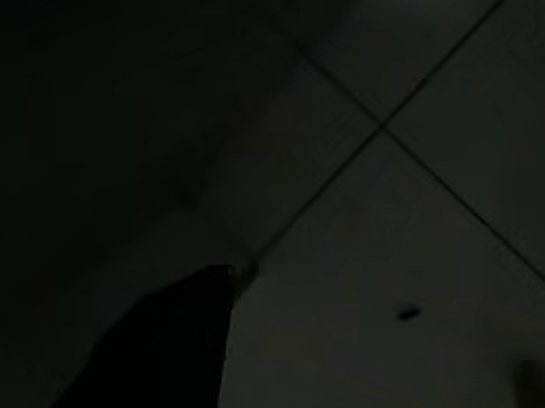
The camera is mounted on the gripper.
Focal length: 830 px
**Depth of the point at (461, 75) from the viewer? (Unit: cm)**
57.3

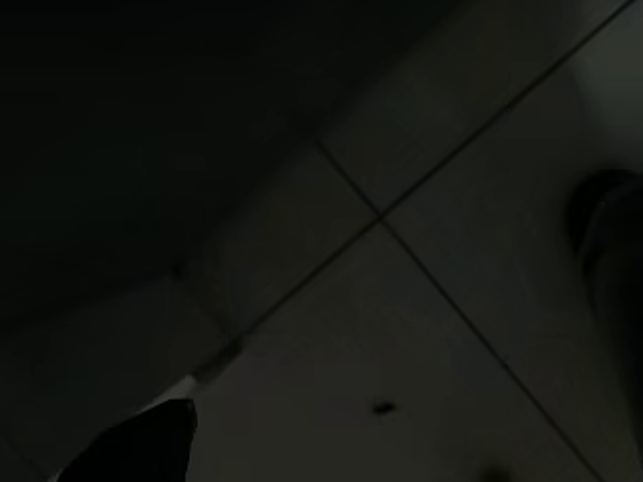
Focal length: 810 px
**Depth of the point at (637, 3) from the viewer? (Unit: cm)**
53.6

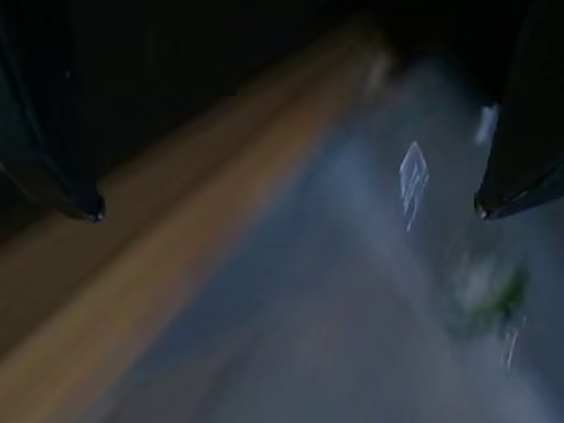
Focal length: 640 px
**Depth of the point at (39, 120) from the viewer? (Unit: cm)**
8.0

